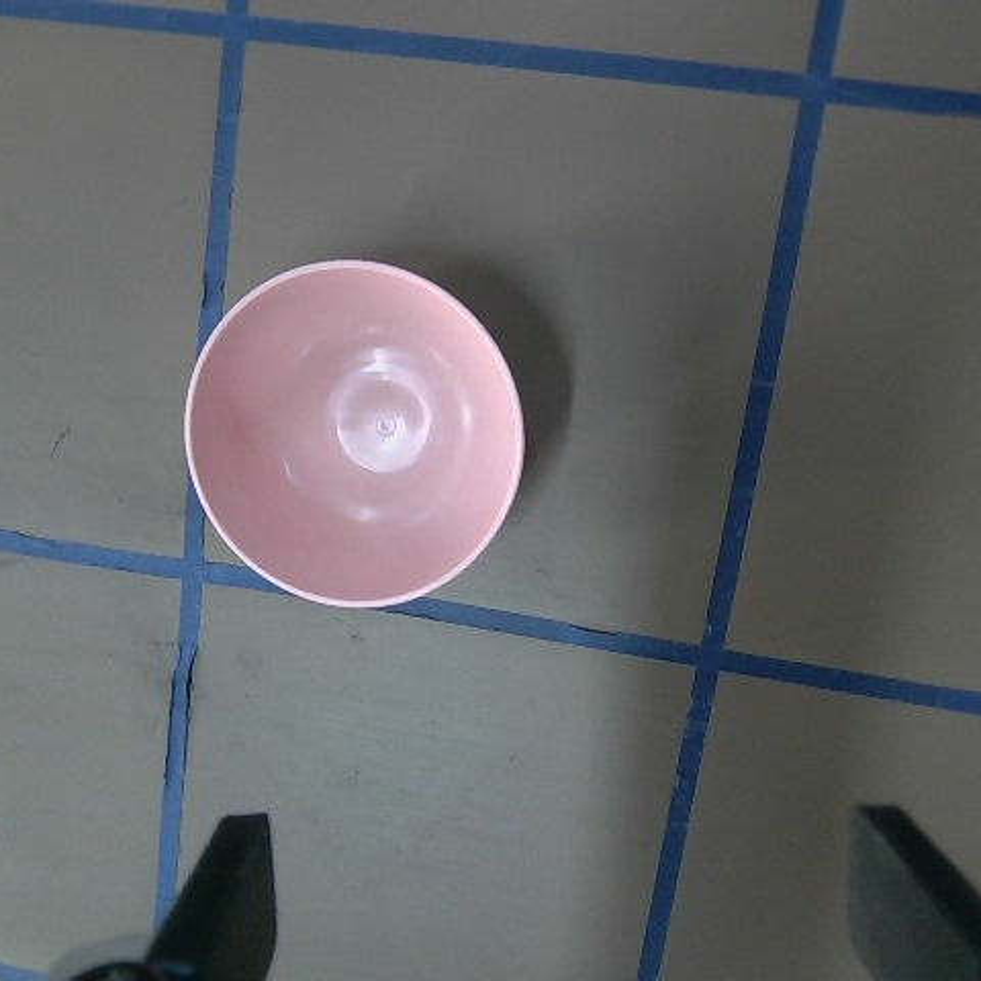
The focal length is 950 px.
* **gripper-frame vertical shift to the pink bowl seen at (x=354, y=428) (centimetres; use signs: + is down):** -5.9
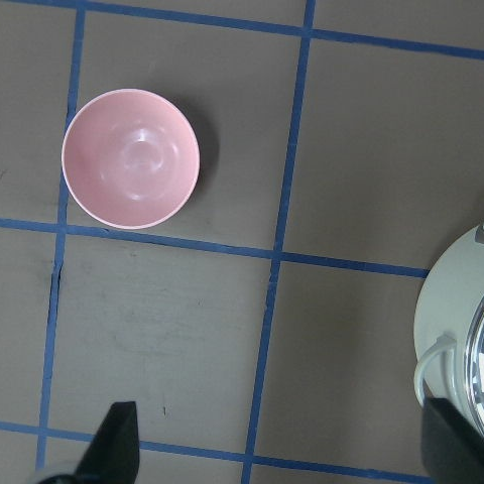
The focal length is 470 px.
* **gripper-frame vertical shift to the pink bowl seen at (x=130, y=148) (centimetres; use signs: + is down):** -12.3
